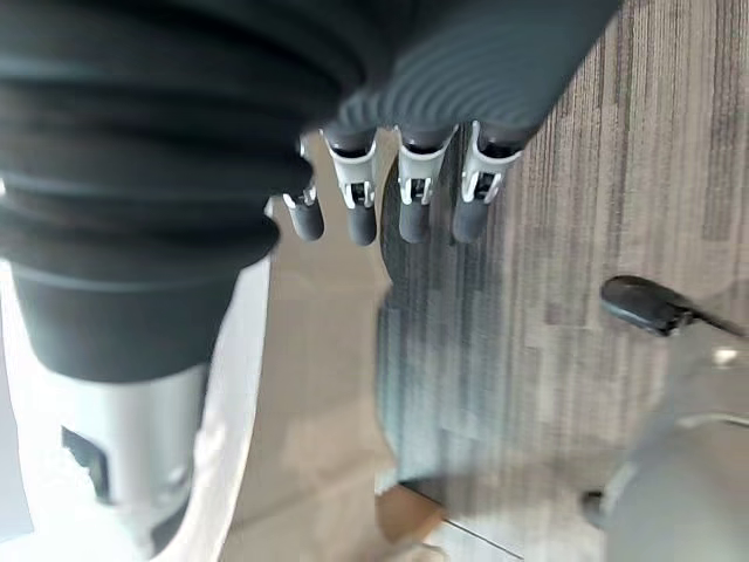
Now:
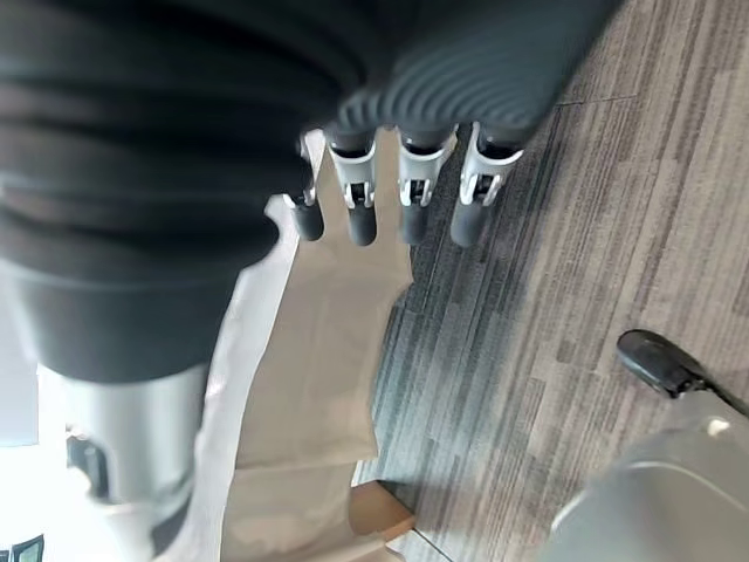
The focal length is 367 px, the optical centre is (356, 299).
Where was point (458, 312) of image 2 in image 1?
[440, 298]
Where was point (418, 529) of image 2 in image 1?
[449, 519]
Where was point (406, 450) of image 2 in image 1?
[421, 446]
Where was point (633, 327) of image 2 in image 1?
[613, 275]
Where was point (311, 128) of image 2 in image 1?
on the gripper
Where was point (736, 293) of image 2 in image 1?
[702, 220]
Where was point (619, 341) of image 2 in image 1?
[602, 291]
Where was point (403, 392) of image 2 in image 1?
[405, 390]
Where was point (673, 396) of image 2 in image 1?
[666, 333]
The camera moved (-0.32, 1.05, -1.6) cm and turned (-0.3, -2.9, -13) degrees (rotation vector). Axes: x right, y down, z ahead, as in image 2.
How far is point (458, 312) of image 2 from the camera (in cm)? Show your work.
In image 1: (440, 298)
Lens distortion: small
Without the rotation = (440, 298) rotated by (0.3, 2.9, 13) degrees = (458, 317)
Shift in y = 317 - 312 = 5 px, too small to triangulate
Depth ≈ 76.9 cm
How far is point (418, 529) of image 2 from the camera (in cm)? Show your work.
In image 1: (449, 519)
Lens distortion: small
Without the rotation = (449, 519) rotated by (0.3, 2.9, 13) degrees = (416, 536)
Shift in y = 536 - 529 = 7 px, too small to triangulate
Depth ≈ 79.8 cm
